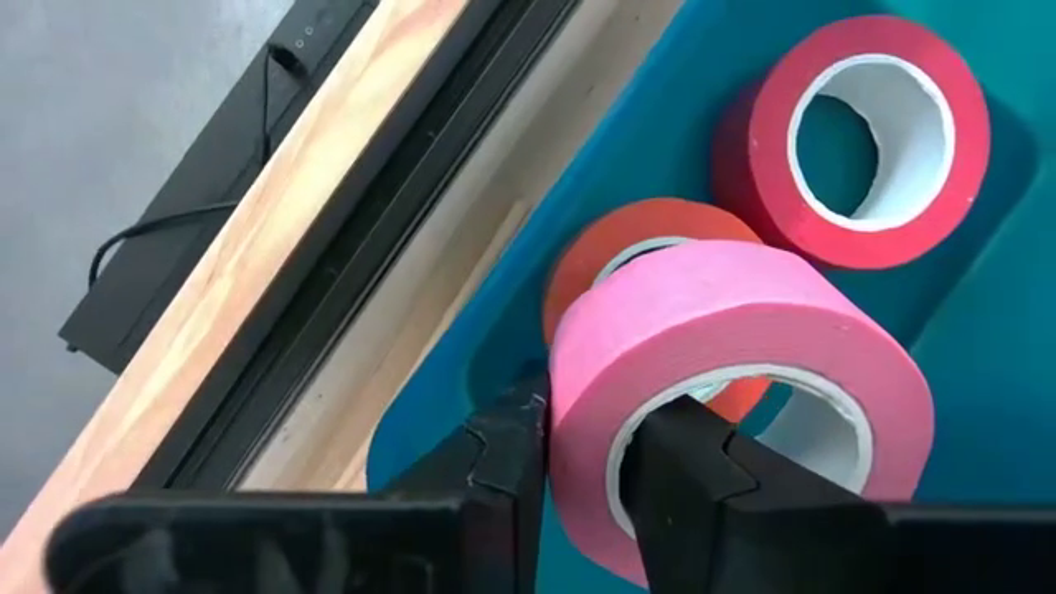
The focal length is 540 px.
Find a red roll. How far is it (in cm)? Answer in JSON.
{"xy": [875, 63], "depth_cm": 12.8}
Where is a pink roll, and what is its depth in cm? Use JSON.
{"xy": [716, 312], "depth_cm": 7.6}
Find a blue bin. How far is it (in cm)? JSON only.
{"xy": [962, 302], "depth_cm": 16.0}
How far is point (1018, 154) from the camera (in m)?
0.157
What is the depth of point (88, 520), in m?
0.035
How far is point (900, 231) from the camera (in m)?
0.131
